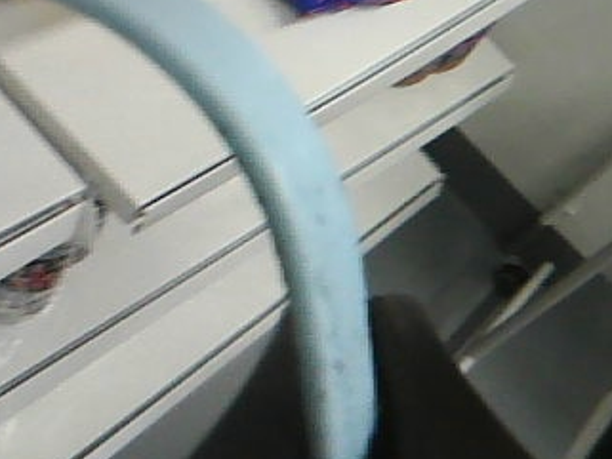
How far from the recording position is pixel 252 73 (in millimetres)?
88

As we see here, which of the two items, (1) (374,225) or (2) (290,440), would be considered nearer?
(2) (290,440)

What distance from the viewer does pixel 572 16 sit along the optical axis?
1.43 meters

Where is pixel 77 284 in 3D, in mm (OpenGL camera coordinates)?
(-199, -47, -849)

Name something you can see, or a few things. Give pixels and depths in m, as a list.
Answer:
- basket handle (281, 168): 0.086 m

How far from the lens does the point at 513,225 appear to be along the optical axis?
5.628 ft

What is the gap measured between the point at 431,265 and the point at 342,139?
568 millimetres

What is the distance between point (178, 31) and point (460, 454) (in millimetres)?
45

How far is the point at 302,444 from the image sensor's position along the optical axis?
84 mm

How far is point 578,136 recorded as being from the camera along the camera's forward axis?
1532mm

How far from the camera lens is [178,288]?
92.6 cm

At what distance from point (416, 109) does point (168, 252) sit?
45.7 cm

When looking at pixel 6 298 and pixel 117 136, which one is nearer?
pixel 117 136

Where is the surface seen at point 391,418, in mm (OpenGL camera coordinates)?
(8, -17, -89)

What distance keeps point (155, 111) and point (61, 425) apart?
53.7cm

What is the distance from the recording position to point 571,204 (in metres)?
1.60

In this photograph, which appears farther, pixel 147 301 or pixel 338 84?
pixel 147 301

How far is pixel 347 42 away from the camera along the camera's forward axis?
75.2 centimetres
